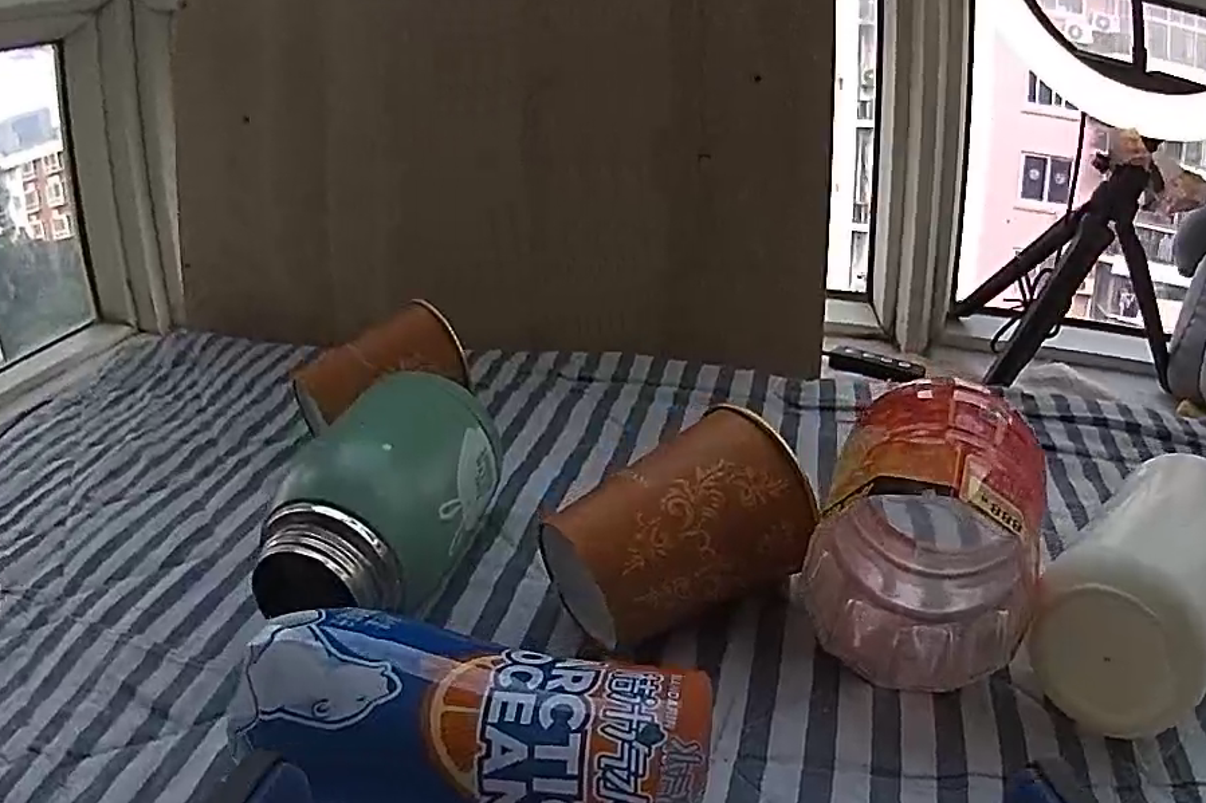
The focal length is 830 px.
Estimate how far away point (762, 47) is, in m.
0.476
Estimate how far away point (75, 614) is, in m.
0.313
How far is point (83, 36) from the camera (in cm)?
56.2
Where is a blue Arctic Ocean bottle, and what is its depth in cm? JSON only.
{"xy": [486, 770], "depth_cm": 18.3}
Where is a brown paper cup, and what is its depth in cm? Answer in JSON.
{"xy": [676, 531], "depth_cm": 28.3}
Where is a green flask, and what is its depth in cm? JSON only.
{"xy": [395, 503], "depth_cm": 28.7}
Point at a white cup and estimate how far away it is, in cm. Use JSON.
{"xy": [1142, 598], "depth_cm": 22.2}
